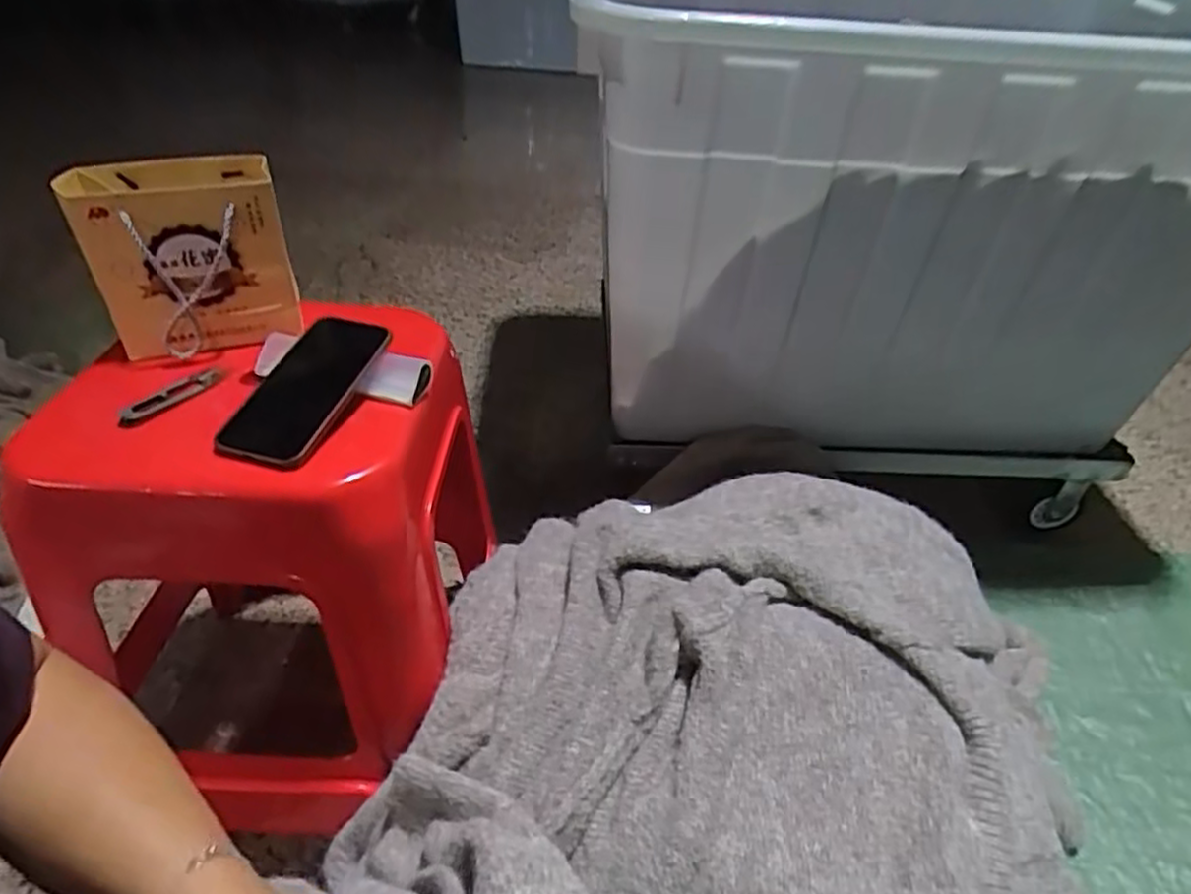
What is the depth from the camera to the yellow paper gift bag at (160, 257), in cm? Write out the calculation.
Edge pixels: (88, 267), (284, 236)
Physical size across the view ≈ 17.7 cm
Apparent size = √((284 − 88)² + (267 − 236)²) = 198 px
Focal length ≈ 720 px
Distance = focal length × physical size ÷ apparent size = 720 × 17.7 ÷ 198 = 64.4 cm
